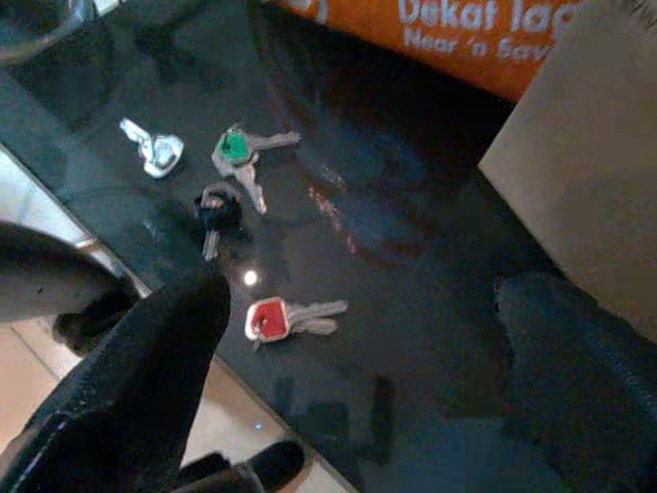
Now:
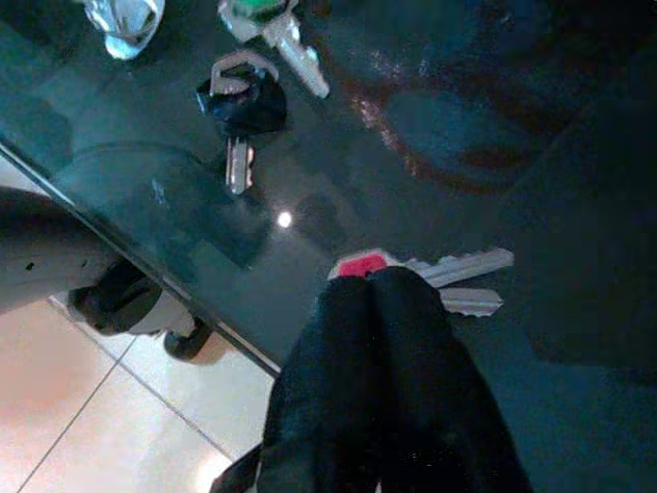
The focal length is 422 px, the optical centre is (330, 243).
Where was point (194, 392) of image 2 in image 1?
hidden
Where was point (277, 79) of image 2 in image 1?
[238, 201]
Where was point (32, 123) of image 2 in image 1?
[93, 204]
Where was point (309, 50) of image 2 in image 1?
[258, 186]
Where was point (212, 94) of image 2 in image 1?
[202, 206]
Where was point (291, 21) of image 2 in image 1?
[251, 169]
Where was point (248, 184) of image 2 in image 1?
[215, 254]
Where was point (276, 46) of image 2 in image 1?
[241, 181]
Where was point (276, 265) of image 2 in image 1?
hidden
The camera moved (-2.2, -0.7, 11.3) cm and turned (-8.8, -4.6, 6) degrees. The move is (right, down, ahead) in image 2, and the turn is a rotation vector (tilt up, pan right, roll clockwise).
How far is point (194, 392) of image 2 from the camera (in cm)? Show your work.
Match in image 1: hidden, so can't triangulate
Estimated depth ≈ 68.2 cm
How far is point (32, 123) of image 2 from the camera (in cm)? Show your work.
Match in image 1: (93, 204)
Lens distortion: small
With the camera's turn undone = (93, 204) rotated by (8.8, 4.6, -6) degrees = (125, 163)
Parallax in x = 125 - 32 = 93 px
Pixels from centre = 125 - 330 = -205 px
Depth = (focal length × move right - pixels from centre × move ahead) / parallax = (422 × (-2.2) - (-205) × 11.3) / 93 = (-928.4 - (-2316.5)) / 93 = 1388.1 / 93 = 14.9 cm
